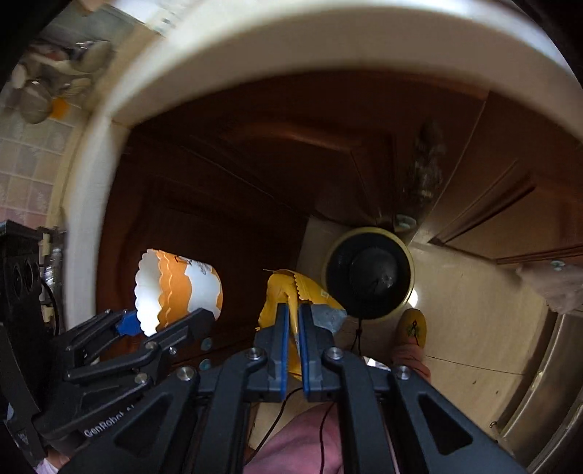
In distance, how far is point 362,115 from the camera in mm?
147

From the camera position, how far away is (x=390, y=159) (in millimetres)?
216

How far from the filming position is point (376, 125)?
6.23 inches

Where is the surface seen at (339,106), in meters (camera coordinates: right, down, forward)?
(0.036, -0.111, 0.142)

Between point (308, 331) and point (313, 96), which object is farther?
point (313, 96)

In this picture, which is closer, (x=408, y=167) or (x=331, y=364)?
(x=331, y=364)

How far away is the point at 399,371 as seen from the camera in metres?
0.06

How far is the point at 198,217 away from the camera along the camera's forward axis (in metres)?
0.37

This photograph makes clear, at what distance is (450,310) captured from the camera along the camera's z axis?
0.63 metres

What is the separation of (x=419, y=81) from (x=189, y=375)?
0.584 feet

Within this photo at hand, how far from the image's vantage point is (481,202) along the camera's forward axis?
0.774 feet

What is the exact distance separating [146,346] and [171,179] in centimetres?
27.3

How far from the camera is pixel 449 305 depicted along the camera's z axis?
2.079ft

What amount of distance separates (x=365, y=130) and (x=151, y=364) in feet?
0.77

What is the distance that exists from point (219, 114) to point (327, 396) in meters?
0.24

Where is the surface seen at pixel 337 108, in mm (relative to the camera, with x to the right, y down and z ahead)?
(36, -111, 147)

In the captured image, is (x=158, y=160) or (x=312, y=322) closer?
(x=312, y=322)
